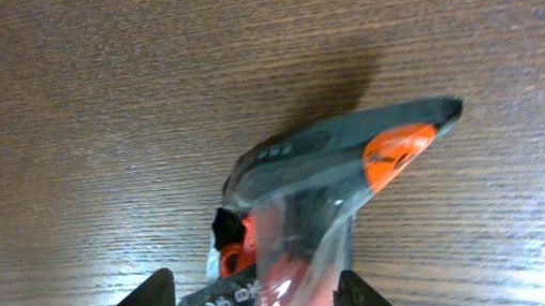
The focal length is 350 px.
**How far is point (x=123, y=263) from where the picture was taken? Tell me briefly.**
The depth is 15.2cm.

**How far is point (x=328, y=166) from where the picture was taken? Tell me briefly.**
The depth is 8.3cm.

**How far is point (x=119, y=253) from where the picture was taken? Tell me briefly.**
The depth is 15.1cm.

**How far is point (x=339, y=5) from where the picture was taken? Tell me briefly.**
The depth is 11.2cm.

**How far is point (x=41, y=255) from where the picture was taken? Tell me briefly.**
The depth is 16.2cm.

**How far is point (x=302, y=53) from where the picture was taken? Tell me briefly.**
The depth is 11.7cm.

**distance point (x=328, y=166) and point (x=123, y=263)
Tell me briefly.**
Straight line: 11.5cm.

